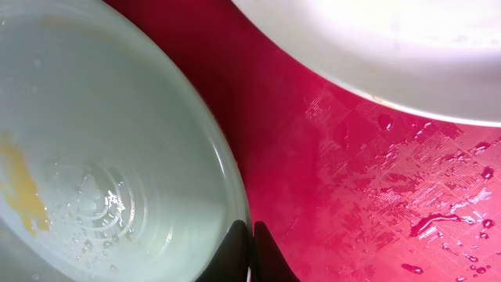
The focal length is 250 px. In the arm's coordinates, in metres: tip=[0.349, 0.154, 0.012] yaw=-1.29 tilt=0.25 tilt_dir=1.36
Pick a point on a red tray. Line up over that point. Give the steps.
Red tray: at (353, 180)
Spot straight below the gripper: (256, 209)
Offset right in the image ≈ 0.038 m
Offset up in the image ≈ 0.018 m
Image right, in the arm's axes = (cos(yaw), sin(yaw)) = (cos(-1.29), sin(-1.29)) = (0.277, -0.961)
Image up, in the arm's axes = (-sin(yaw), cos(yaw)) = (0.961, 0.277)
Move = offset right × image right + offset up × image up = 0.038 × (0.277, -0.961) + 0.018 × (0.961, 0.277) = (0.028, -0.032) m
New position = tip + move = (0.349, 0.154) + (0.028, -0.032) = (0.377, 0.122) m
Length of the move = √(0.028² + (-0.032)²) = 0.043 m
Lined up already (within 0.02 m)? 0.043 ≥ 0.02, so no
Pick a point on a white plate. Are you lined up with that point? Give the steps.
White plate: at (376, 47)
Spot straight below the gripper: (256, 209)
Offset right in the image ≈ 0.038 m
Offset up in the image ≈ 0.065 m
Image right, in the arm's axes = (cos(yaw), sin(yaw)) = (cos(-1.29), sin(-1.29)) = (0.277, -0.961)
Image up, in the arm's axes = (-sin(yaw), cos(yaw)) = (0.961, 0.277)
Move = offset right × image right + offset up × image up = 0.038 × (0.277, -0.961) + 0.065 × (0.961, 0.277) = (0.073, -0.019) m
New position = tip + move = (0.349, 0.154) + (0.073, -0.019) = (0.422, 0.135) m
Length of the move = √(0.073² + (-0.019)²) = 0.075 m
Lined up (within 0.02 m)? 0.075 ≥ 0.02, so no
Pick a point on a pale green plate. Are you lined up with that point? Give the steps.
Pale green plate: at (117, 141)
Spot straight below the gripper: (256, 209)
Offset right in the image ≈ -0.062 m
Offset up in the image ≈ 0.027 m
Image right, in the arm's axes = (cos(yaw), sin(yaw)) = (cos(-1.29), sin(-1.29)) = (0.277, -0.961)
Image up, in the arm's axes = (-sin(yaw), cos(yaw)) = (0.961, 0.277)
Move = offset right × image right + offset up × image up = -0.062 × (0.277, -0.961) + 0.027 × (0.961, 0.277) = (0.009, 0.067) m
New position = tip + move = (0.349, 0.154) + (0.009, 0.067) = (0.358, 0.221) m
Length of the move = √(0.009² + 0.067²) = 0.068 m
Lined up (within 0.02 m)? 0.068 ≥ 0.02, so no
